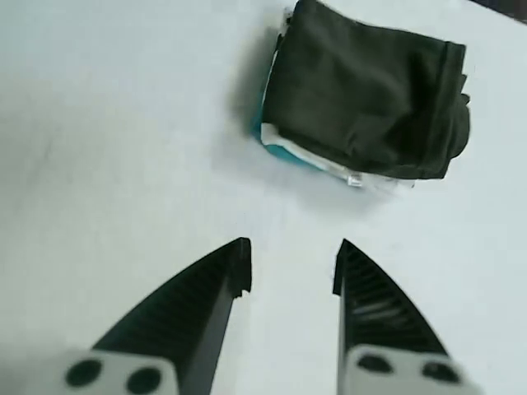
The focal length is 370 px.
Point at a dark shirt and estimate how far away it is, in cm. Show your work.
Pixel: (370, 98)
Edges: (269, 73), (469, 134)
Size in pixels = sqrt((469 - 269)^2 + (134 - 73)^2) = 209 px
True size: about 17.6 cm
Depth = focal length * true size / size in pixels = 370 * 17.6 / 209 = 31.2 cm
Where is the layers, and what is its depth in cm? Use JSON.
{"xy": [277, 149], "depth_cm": 33.9}
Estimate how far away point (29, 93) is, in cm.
30.9
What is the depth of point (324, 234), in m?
0.350
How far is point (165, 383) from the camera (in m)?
0.071
